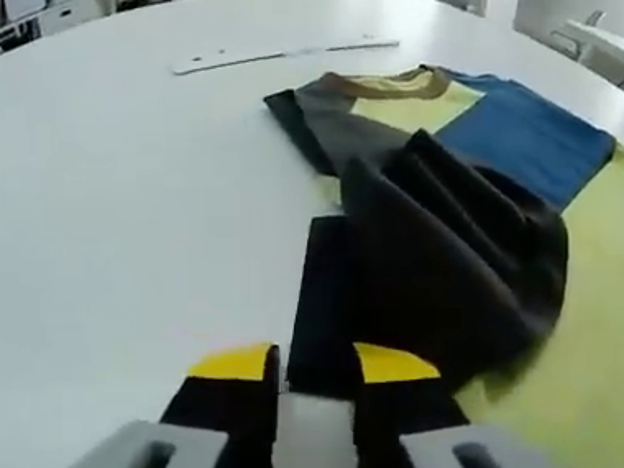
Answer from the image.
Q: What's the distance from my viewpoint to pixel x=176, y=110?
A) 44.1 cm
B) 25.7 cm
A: B)
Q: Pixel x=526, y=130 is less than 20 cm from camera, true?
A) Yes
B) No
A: B)
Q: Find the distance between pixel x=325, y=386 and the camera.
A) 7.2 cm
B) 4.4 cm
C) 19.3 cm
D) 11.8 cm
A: D)
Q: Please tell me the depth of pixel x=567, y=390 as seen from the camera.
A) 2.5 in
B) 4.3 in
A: B)
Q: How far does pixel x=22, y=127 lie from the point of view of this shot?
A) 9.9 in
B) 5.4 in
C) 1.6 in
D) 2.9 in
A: A)
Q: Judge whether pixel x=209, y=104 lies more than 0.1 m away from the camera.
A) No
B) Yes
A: B)
